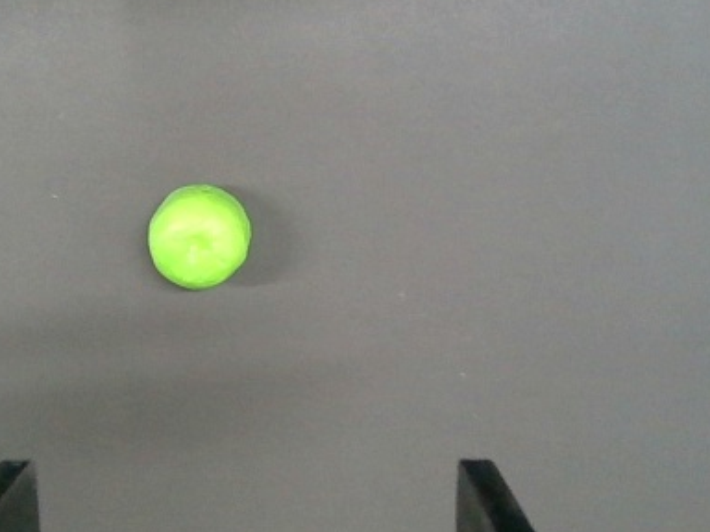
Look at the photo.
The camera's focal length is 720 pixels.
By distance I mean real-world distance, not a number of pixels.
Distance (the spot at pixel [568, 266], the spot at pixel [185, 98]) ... 34 cm
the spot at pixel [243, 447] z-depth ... 62 cm
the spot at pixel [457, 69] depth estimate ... 56 cm
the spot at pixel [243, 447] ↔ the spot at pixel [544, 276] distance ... 29 cm
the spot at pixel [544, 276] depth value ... 60 cm
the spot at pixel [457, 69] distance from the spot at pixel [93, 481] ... 46 cm
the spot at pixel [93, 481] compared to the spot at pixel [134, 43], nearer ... The spot at pixel [134, 43]
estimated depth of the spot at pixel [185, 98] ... 54 cm
